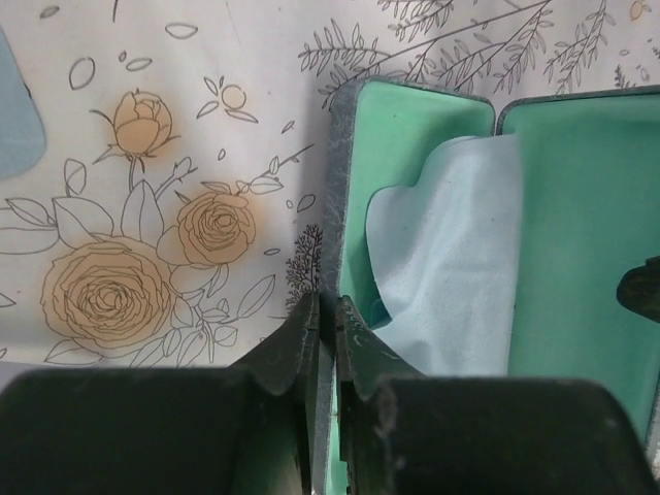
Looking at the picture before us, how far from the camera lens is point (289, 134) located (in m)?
0.141

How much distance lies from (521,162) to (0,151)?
17.3cm

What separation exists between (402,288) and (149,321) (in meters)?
0.091

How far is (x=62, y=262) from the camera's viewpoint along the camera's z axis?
0.123m

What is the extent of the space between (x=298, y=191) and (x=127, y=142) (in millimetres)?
58

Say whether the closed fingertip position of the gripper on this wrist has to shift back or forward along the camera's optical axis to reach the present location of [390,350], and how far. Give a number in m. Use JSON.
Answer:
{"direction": "back", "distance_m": 0.058}

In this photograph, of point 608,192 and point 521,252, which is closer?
point 608,192

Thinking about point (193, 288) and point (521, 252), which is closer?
point (193, 288)

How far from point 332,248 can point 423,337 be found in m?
0.052

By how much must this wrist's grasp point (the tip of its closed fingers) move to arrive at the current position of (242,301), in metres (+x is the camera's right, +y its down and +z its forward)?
(-0.031, 0.000, 0.002)

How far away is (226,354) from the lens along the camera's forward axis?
0.507 ft

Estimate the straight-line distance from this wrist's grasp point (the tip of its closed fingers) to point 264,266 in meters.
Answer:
0.027

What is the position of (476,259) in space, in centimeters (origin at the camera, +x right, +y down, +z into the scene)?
(5.8, 0.3, 16.1)

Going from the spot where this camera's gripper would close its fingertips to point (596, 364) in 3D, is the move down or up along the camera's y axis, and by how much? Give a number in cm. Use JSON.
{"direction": "down", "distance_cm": 2.2}

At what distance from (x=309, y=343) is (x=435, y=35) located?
12.7 centimetres

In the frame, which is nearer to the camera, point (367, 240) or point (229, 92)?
point (229, 92)

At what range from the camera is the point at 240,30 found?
12.5cm

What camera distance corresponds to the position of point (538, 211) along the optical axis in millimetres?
159

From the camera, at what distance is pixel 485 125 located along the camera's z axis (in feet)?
0.514

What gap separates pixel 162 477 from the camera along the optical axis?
2.9 centimetres

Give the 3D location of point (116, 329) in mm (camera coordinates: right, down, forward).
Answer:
(-73, 26, 135)

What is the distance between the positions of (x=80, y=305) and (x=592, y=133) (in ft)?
0.595

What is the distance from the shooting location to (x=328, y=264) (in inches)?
5.69

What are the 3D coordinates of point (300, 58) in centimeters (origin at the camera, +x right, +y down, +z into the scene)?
(-1.0, -6.5, 13.5)

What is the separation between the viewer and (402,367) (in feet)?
0.268
